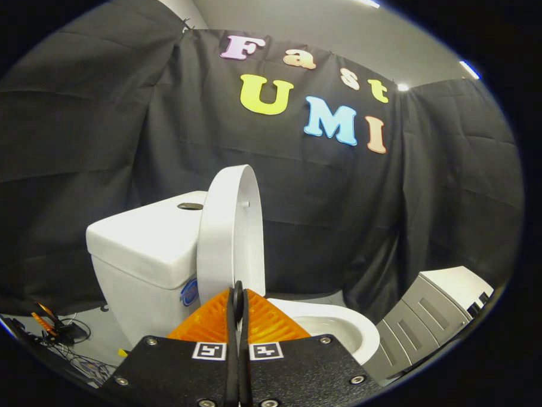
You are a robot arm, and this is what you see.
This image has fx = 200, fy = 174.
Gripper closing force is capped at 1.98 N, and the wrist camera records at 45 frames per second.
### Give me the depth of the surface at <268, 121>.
98.1 cm

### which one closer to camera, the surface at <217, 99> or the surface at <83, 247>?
the surface at <83, 247>

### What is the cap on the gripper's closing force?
1.98 N

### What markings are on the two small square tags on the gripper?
They have black and white blocky patterns, like printed fiducial markers.

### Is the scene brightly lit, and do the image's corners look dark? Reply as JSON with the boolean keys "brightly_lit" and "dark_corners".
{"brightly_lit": true, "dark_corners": true}

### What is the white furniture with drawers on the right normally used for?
Storing things

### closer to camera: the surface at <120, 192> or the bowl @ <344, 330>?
the bowl @ <344, 330>

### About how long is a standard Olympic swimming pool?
50 metres

